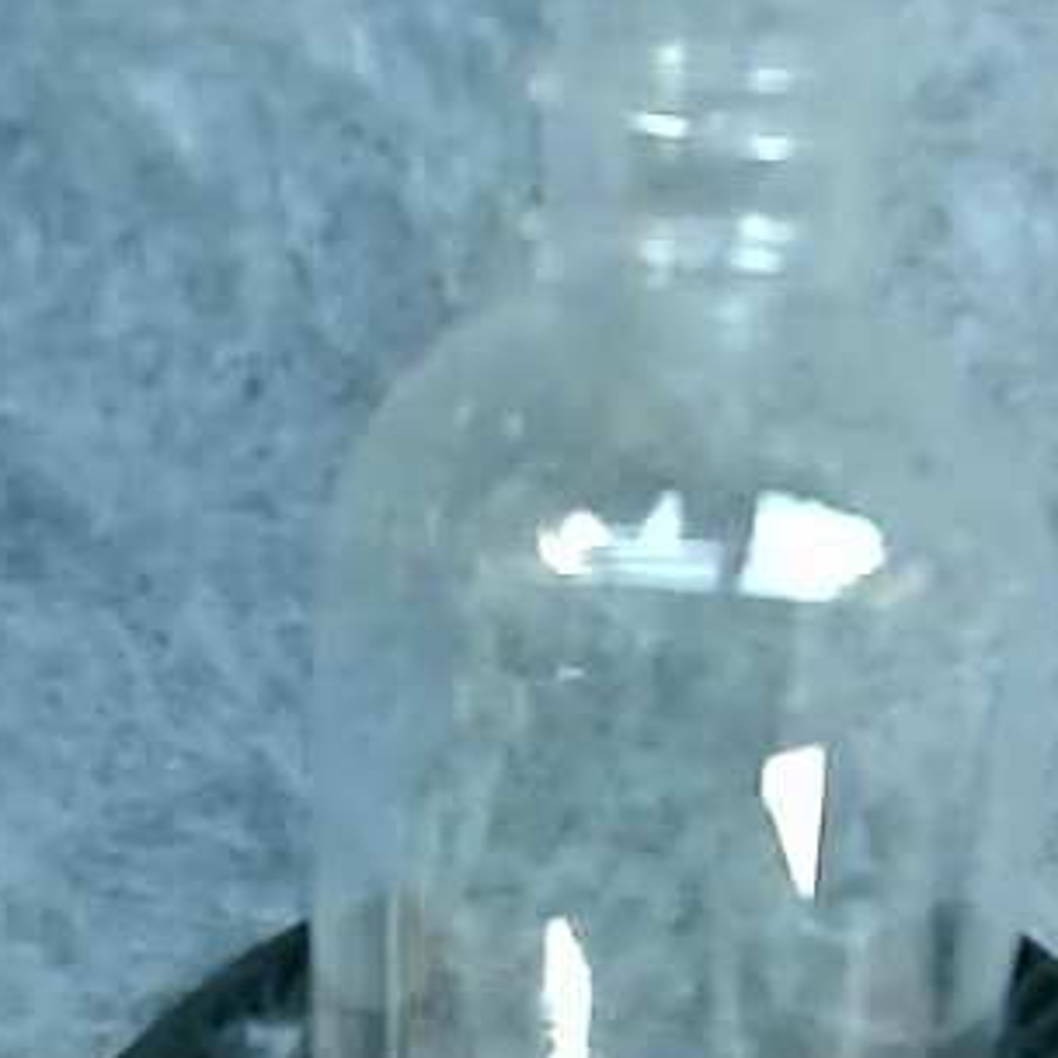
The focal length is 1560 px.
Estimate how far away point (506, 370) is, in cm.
9.9
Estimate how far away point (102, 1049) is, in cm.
11.7
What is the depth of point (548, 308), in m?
0.098
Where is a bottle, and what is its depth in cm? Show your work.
Location: (687, 586)
Edge pixels: (317, 733), (1041, 742)
Apparent size = √((1041 - 317)² + (742 - 733)²) = 724 px
Real size ≈ 5.0 cm
Distance from the camera = focal length · real size / apparent size = 1560 · 5.0 / 724 = 10.8 cm
